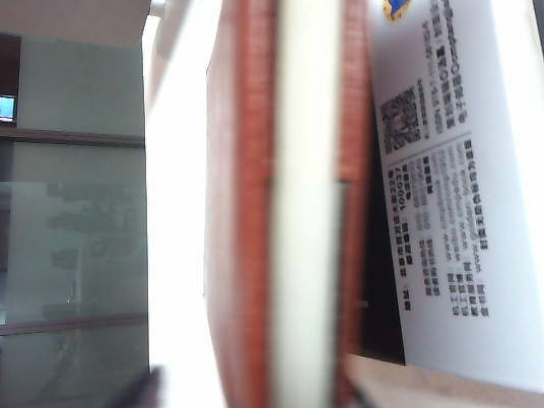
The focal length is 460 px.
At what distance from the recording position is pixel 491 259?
0.116 m

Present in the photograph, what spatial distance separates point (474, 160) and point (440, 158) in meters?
0.012

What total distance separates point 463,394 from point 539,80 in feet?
0.337

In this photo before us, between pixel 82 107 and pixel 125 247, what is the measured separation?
40.46 inches

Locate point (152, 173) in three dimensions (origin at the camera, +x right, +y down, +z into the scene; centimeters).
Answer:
(-20.2, -5.3, 79.1)

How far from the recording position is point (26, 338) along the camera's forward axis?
2816 mm

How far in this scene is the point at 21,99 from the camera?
10.351 ft

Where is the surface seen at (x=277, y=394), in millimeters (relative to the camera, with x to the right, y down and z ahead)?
(1, 35, 86)

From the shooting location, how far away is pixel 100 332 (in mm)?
2932

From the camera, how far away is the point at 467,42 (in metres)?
0.122

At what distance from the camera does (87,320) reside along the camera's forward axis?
2.934 metres

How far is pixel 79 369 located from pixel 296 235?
315.9 centimetres

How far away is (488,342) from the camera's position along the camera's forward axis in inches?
4.58

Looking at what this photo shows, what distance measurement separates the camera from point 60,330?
9.425 feet

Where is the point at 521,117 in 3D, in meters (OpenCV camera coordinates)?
(0.061, -0.021, 0.111)

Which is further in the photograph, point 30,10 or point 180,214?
point 30,10

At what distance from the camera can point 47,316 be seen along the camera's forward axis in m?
2.870

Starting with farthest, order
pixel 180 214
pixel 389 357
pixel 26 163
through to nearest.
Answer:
1. pixel 26 163
2. pixel 180 214
3. pixel 389 357

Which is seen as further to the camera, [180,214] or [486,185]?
[180,214]

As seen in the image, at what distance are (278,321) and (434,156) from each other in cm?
7.6

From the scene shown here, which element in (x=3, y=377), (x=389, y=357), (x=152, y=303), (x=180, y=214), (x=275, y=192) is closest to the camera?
(x=275, y=192)

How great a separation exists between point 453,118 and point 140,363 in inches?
123.11

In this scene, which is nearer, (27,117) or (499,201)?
(499,201)
